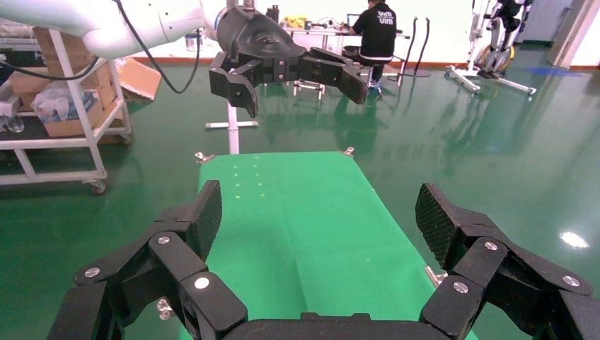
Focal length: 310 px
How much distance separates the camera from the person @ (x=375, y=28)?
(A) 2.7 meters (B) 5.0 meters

(A)

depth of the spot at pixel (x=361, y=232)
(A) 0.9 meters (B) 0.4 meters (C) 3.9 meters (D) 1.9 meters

(A)

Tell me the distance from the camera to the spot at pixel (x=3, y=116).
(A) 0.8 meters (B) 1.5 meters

(B)

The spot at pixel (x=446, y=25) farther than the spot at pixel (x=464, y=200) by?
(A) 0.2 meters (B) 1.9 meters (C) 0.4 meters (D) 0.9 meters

(B)

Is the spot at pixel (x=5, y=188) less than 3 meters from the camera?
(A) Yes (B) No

(A)

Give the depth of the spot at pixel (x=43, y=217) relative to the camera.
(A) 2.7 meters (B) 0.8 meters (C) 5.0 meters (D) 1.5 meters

(D)

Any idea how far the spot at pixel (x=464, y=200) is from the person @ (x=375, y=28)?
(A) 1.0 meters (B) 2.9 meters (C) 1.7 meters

(C)

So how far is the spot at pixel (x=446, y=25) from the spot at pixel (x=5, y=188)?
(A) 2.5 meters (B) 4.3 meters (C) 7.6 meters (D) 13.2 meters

(B)

